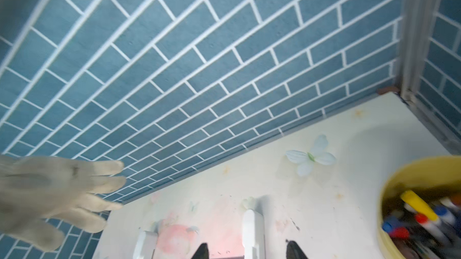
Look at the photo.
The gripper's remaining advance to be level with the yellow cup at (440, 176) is 4 in.
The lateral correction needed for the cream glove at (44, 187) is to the left.
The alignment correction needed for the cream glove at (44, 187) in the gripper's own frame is 11 in left and 2 in down.
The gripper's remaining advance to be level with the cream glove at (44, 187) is 5 in.
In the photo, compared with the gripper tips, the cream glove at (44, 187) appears higher.
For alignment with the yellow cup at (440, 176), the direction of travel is right.
